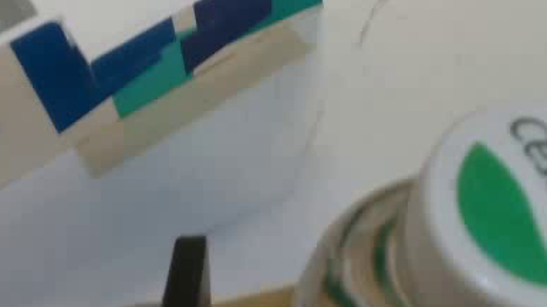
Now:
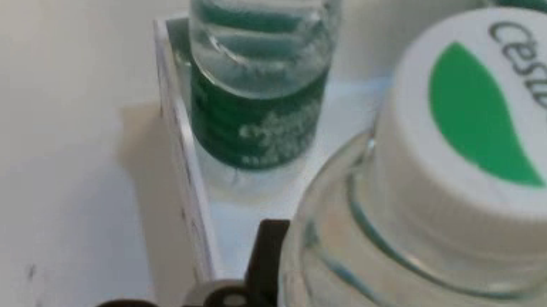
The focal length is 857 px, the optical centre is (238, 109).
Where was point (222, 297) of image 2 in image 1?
on the gripper
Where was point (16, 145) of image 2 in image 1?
out of view
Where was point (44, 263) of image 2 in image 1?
out of view
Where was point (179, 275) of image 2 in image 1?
out of view
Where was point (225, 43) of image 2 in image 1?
out of view
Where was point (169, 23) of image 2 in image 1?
out of view
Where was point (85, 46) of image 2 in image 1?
out of view
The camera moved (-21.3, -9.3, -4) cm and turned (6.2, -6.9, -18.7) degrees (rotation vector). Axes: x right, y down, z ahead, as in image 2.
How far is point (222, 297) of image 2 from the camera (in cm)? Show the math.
Match in image 1: it moves with the camera, so can't triangulate
Estimated depth ≈ 13.5 cm
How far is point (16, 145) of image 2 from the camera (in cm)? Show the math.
Match in image 1: out of view, so can't triangulate
Estimated depth ≈ 44.7 cm
